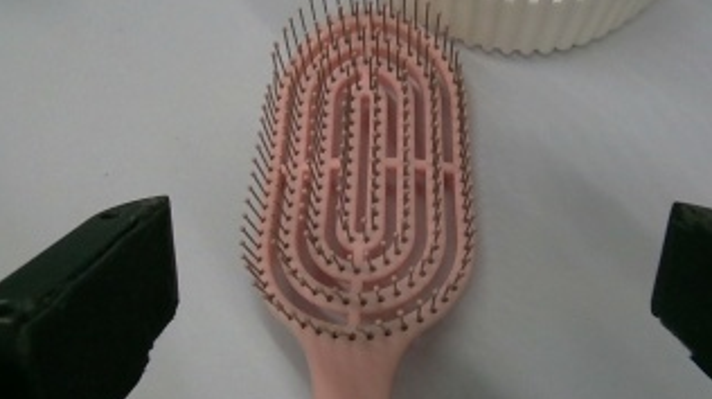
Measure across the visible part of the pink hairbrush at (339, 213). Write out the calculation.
Real span ≈ 7.7 cm
Opposite edges: (248, 213), (472, 213)
Apparent span = 472 − 248 = 224 px
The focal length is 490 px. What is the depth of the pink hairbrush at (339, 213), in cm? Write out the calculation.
Distance from the camera = focal length × real span / apparent span = 490 × 7.7 / 224 = 16.8 cm
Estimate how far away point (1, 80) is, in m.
0.214
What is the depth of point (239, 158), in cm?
18.3
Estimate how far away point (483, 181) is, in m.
0.171
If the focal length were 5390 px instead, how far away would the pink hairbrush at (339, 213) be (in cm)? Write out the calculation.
Distance from the camera = focal length × real span / apparent span = 5390 × 7.7 / 224 = 185.3 cm
